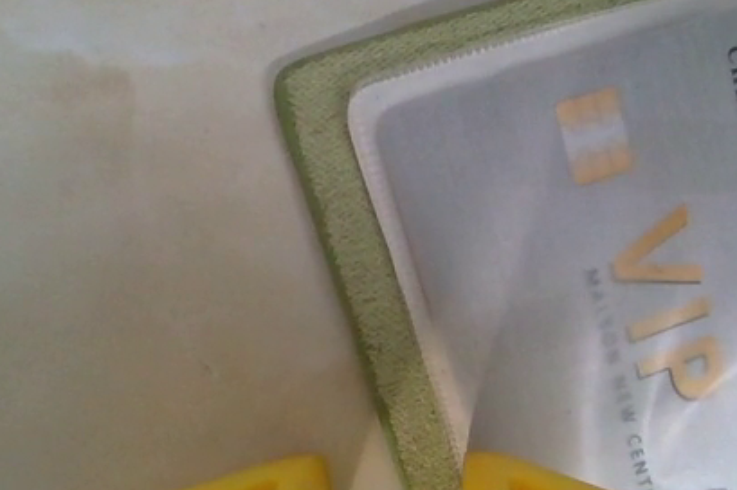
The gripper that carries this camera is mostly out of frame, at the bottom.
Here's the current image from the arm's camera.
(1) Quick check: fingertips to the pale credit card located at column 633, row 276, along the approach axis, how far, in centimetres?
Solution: 1.9 centimetres.
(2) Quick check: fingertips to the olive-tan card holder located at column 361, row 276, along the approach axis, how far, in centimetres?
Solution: 1.1 centimetres.
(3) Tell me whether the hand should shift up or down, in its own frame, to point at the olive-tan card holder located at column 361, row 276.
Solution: Up.
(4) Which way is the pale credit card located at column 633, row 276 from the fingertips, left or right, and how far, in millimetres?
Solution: Right: 34 millimetres.
